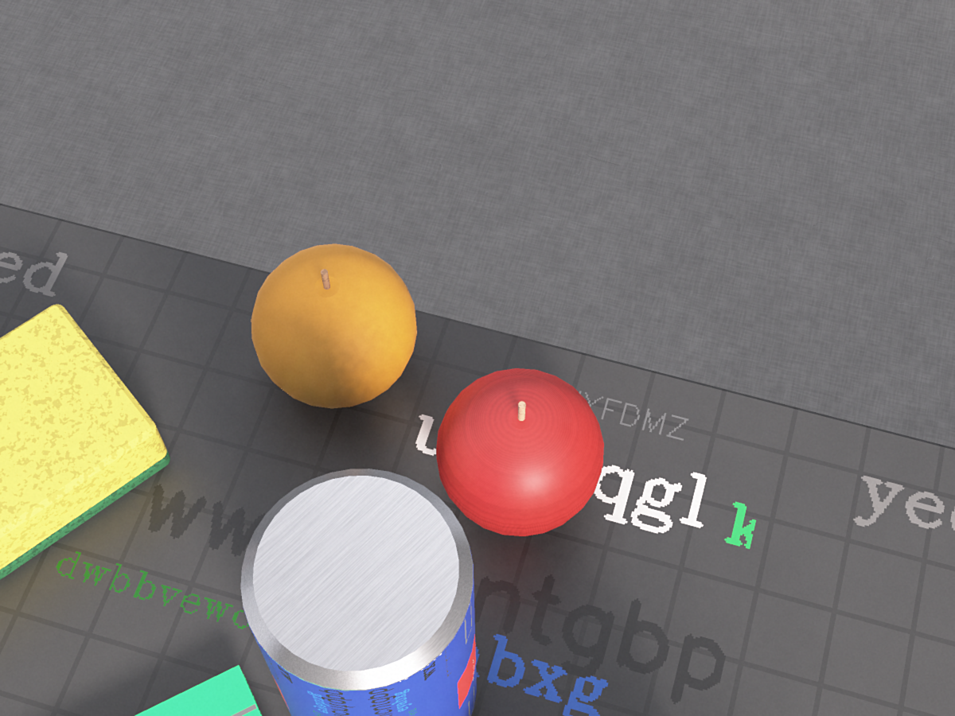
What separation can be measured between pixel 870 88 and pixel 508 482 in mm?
1252

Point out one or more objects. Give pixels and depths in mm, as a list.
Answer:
- can [364, 598]: 400 mm

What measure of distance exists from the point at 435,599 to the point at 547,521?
0.11m

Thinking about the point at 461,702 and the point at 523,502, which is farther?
the point at 523,502

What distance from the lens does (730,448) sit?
55.5cm

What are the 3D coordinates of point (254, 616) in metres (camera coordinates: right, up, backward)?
(-0.062, -0.072, -0.400)

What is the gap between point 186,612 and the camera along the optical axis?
52.5 cm

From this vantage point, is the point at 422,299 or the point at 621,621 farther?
the point at 422,299

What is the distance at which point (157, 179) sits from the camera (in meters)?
1.57

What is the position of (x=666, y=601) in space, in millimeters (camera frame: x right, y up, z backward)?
(69, -89, -526)

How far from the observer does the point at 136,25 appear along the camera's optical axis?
167.1 centimetres

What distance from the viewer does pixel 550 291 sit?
4.903 feet

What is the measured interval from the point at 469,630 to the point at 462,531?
0.101 ft

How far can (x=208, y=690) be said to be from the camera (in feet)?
1.64

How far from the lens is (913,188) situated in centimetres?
155.3

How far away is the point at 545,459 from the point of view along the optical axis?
1.626ft
